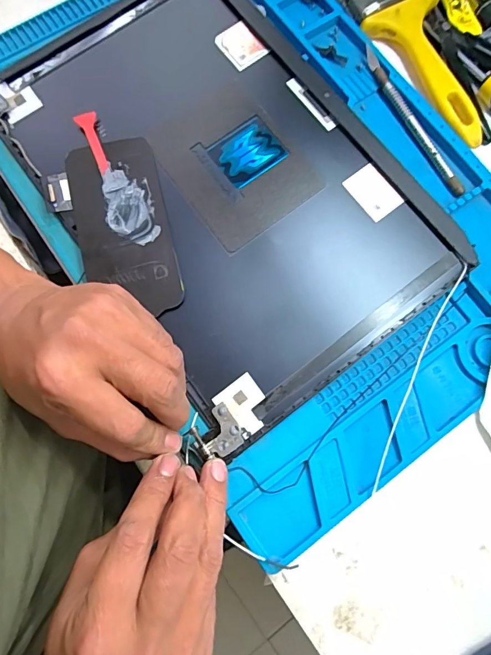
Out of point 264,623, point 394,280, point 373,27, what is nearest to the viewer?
point 394,280

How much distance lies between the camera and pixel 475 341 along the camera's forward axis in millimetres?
302

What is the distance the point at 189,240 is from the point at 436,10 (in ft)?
1.011

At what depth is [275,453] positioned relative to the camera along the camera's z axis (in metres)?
0.282

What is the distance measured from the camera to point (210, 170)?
0.319 metres

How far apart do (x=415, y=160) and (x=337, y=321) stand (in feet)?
0.504

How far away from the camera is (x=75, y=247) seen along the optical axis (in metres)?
0.309

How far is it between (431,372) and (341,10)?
0.322 metres

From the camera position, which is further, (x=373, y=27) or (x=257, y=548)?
(x=373, y=27)

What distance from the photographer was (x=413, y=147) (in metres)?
0.334

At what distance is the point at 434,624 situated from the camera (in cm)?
26.3

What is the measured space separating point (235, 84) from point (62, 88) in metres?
0.146

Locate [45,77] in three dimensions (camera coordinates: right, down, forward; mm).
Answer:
(-169, -211, 338)

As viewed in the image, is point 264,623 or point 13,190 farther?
point 264,623

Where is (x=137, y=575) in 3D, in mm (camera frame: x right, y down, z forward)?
(-53, 122, 197)

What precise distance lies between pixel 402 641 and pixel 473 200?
0.323 metres

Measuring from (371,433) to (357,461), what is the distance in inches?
0.87

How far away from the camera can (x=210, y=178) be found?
31.7 cm

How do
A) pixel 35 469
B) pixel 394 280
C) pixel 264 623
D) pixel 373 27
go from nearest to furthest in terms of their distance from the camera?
pixel 35 469 < pixel 394 280 < pixel 373 27 < pixel 264 623

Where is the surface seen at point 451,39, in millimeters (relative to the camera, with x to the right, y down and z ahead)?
(181, -254, 353)

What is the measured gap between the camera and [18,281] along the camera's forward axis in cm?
25.7

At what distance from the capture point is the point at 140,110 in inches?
13.21

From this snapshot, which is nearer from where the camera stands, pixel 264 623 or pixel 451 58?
pixel 451 58
